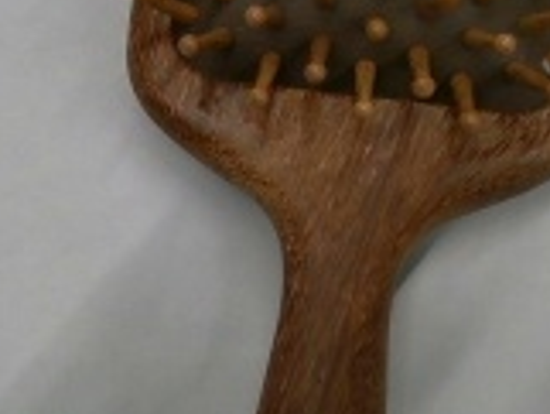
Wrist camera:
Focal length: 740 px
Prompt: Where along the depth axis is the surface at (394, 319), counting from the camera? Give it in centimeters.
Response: 13.0 centimetres

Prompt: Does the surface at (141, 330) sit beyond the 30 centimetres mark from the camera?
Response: nope

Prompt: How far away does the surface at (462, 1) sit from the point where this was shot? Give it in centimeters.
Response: 12.0 centimetres

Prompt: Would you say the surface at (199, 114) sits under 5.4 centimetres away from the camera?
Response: nope

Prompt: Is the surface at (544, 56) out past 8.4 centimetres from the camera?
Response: yep

